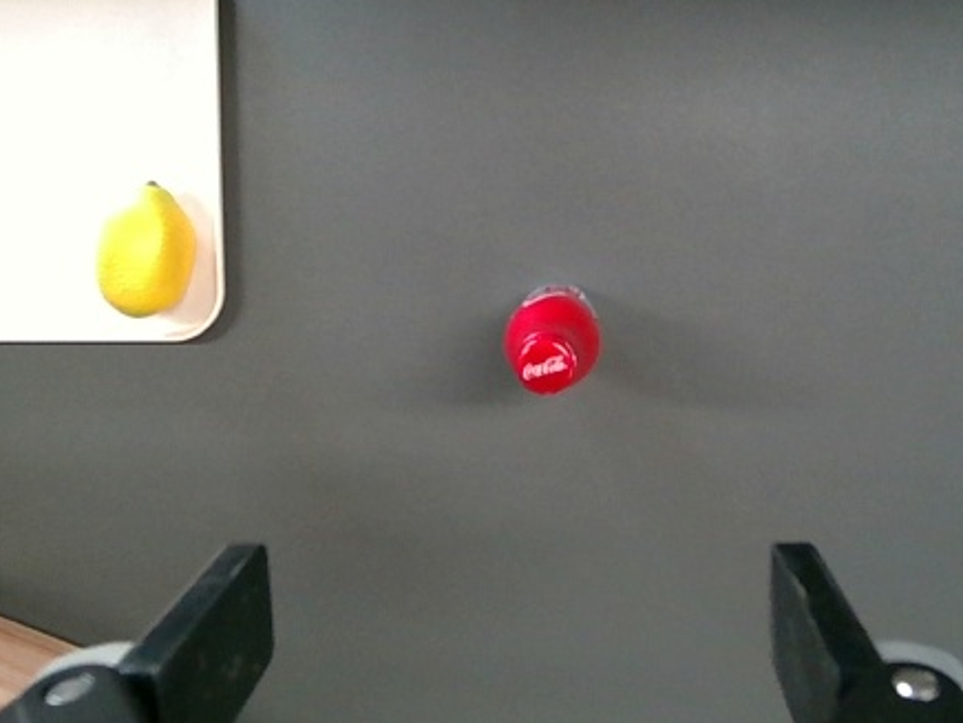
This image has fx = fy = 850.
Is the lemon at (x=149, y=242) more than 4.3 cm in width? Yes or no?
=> yes
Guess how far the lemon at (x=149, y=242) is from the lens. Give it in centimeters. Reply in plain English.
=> That's 52.5 cm.
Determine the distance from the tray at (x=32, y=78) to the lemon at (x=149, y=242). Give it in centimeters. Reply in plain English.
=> About 15.4 cm, straight-line.
